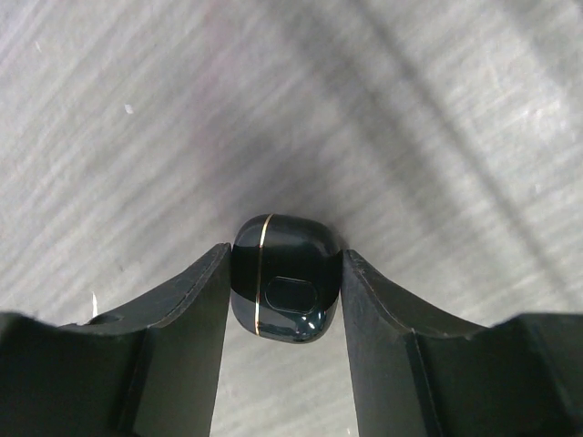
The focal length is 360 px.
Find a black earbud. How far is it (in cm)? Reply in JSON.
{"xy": [286, 259], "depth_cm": 13.2}
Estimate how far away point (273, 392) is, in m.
0.177
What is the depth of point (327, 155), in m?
0.142
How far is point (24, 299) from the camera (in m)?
0.198
